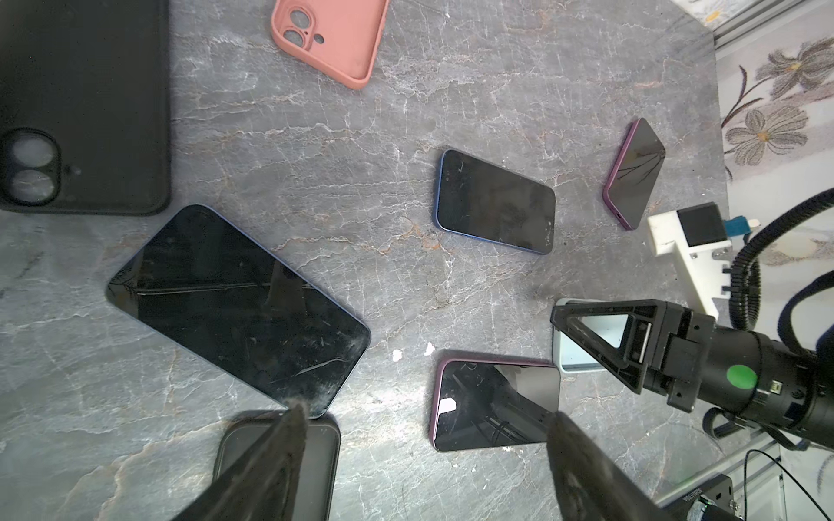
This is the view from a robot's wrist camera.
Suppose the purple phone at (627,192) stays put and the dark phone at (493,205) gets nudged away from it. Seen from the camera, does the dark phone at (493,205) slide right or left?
Left
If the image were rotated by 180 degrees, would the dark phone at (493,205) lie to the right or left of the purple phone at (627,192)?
Right
